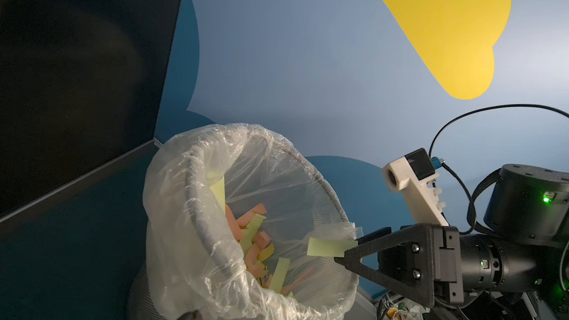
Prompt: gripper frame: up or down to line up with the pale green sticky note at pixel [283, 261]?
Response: Down.

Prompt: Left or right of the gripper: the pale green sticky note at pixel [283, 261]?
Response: Left.

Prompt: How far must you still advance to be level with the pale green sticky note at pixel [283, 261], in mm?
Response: 222 millimeters.

